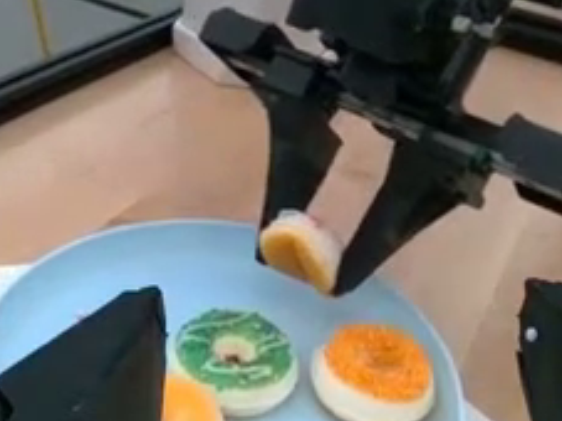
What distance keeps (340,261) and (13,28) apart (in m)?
2.617

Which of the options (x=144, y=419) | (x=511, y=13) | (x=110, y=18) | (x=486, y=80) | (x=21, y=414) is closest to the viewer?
(x=21, y=414)

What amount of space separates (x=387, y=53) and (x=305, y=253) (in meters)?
0.091

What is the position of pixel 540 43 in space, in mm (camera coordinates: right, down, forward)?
(235, -152, 724)

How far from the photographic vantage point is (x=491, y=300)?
0.405 meters

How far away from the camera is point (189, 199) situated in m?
0.444

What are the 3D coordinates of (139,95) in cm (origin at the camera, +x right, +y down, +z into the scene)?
(-9.7, -7.9, 54.4)

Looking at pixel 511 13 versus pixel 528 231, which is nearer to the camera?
pixel 528 231

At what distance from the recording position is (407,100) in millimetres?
333

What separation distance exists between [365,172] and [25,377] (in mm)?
432

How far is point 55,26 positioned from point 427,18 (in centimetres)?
264.1

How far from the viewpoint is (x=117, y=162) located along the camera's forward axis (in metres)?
0.467

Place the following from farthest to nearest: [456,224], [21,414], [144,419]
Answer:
[456,224] → [144,419] → [21,414]

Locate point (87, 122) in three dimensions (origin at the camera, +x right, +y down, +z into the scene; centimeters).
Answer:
(-12.2, -5.6, 50.3)

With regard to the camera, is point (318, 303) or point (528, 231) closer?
point (318, 303)

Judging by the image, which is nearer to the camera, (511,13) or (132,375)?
(132,375)

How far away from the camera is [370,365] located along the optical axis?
12.64 inches

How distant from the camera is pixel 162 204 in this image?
43.8 centimetres

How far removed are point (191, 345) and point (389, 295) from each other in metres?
0.095

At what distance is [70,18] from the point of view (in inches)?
111.08

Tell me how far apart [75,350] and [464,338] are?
1.035 ft

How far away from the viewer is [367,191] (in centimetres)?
47.9

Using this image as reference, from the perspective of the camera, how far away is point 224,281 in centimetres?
37.9
